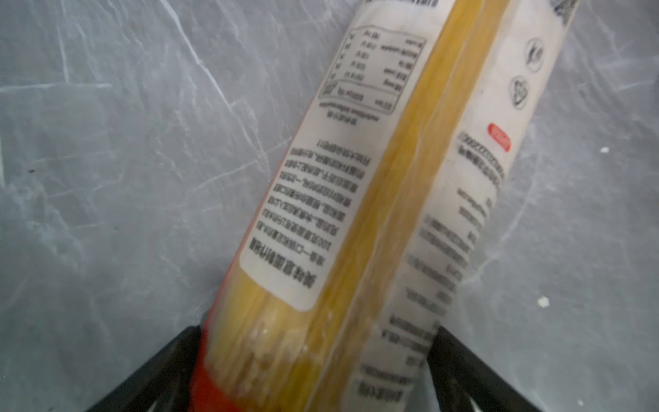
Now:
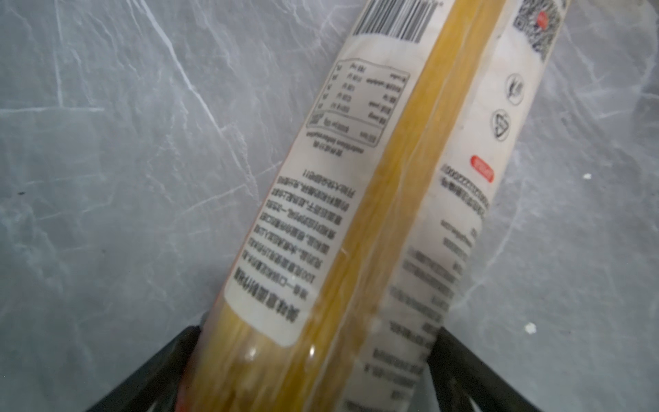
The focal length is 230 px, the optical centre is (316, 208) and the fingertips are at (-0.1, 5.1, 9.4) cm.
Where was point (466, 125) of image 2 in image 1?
[486, 90]
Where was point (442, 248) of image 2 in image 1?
[458, 217]
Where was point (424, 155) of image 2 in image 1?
[442, 122]
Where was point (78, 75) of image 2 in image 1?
[83, 50]
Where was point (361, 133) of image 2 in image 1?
[376, 101]
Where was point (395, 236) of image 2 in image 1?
[412, 203]
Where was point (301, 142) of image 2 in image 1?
[314, 113]
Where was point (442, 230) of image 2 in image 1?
[458, 199]
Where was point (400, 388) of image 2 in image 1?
[415, 355]
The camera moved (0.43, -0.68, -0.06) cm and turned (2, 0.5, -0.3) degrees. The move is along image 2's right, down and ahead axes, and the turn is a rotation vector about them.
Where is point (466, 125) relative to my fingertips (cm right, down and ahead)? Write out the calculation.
Same point in image 1: (486, 90)
Lens distortion: small, but non-square pixels can throw off triangulation
Depth ≈ 8.1 cm
Right of the camera ≈ 5.3 cm
Down from the camera ≈ -2.7 cm
From the fingertips = (right, down, depth) − fingertips = (5.3, -2.7, 8.1) − (-0.1, 5.1, 9.4) = (5.4, -7.8, -1.3) cm
Between the fingers? no
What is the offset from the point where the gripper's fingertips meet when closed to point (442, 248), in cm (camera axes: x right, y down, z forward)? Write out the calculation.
Same point in image 1: (458, 217)
Lens distortion: small
Corrected for the turn = (458, 217) rotated by (-2, -0.5, 0.3) degrees = (455, 226)
Disparity in y = 226 − 248 = -22 px
Pixels from centre = 226 − 208 = 18 px
Depth = (focal length × move down − pixels from centre × move ahead) ÷ disparity = (230 × (-0.68) − 18 × (-0.06)) ÷ (-22) = (-156.4 − (-1.08)) ÷ (-22) = -155.32 ÷ (-22) = 7.1 cm
Right of the camera = (x − centre x) × depth ÷ focal length = (442 − 316) × 7.1 ÷ 230 = 3.9 cm
Down from the camera = (y − centre y) × depth ÷ focal length = (248 − 208) × 7.1 ÷ 230 = 1.2 cm
From the fingertips = (right, down, depth) − fingertips = (3.9, 1.2, 7.1) − (-0.1, 5.1, 9.4) = (4.0, -3.9, -2.3) cm
Between the fingers? no
